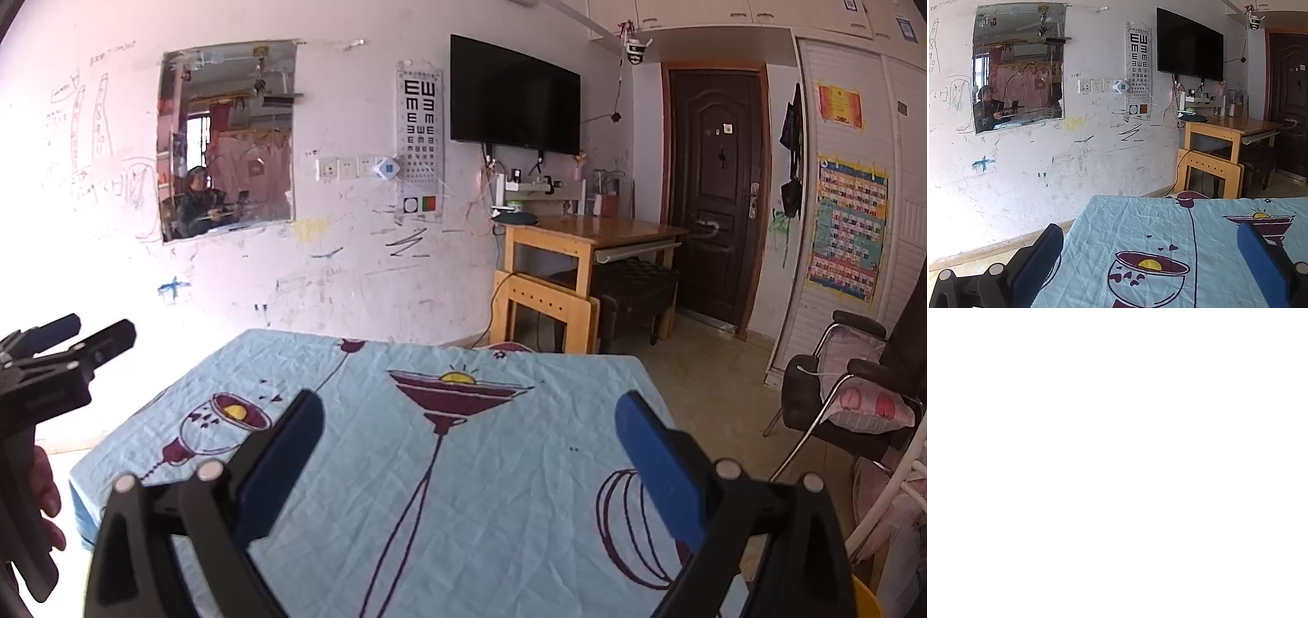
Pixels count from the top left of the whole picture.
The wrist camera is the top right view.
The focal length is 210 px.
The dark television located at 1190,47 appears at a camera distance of 5.3 feet.
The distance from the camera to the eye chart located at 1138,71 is 4.9 feet.
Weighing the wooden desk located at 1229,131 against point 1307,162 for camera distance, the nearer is the wooden desk located at 1229,131.
